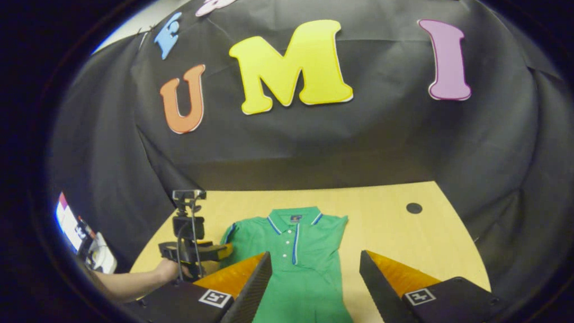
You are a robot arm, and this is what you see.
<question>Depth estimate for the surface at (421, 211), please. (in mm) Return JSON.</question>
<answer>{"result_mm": 420}</answer>
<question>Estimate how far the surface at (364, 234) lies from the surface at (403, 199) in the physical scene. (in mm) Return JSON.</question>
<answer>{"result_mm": 214}</answer>
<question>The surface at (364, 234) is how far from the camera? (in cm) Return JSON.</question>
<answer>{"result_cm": 41.5}</answer>
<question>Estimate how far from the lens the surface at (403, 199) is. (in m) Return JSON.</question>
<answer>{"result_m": 0.495}</answer>
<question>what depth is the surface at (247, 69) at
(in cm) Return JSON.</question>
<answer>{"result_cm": 49.6}</answer>
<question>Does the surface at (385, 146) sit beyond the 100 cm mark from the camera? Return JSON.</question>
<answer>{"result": false}</answer>
